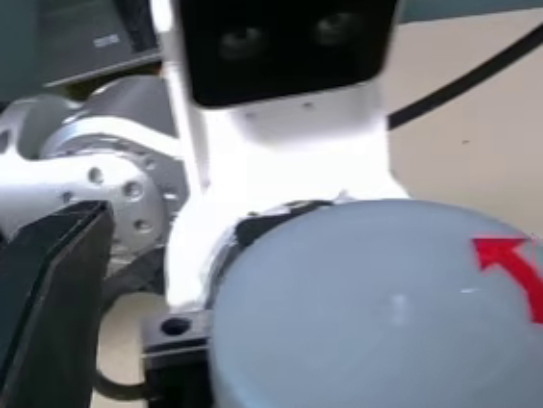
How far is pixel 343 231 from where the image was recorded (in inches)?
4.66

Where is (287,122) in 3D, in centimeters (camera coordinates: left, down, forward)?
(-0.4, -2.0, 18.3)

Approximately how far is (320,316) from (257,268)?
0.014 meters

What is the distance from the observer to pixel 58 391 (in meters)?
0.098

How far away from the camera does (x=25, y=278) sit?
98mm

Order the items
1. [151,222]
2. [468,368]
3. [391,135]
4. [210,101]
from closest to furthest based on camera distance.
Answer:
1. [468,368]
2. [210,101]
3. [151,222]
4. [391,135]

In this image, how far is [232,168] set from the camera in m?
0.187

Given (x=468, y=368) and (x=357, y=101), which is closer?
(x=468, y=368)

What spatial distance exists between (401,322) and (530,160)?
39.4 cm

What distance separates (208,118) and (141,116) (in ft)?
0.255

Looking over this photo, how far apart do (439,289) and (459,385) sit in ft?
0.054

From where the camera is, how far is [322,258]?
0.114 metres

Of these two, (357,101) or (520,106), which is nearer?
(357,101)

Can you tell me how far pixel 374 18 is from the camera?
0.156m

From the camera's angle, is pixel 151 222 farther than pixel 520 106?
No

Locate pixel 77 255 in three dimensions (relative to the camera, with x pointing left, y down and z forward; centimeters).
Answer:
(2.8, 0.7, 11.0)

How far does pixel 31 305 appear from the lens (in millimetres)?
95

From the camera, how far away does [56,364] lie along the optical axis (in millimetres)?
98

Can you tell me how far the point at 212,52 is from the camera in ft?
0.505

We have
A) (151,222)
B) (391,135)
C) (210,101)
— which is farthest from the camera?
(391,135)

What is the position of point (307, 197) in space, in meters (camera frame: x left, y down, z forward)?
(-0.009, -0.002, 0.193)
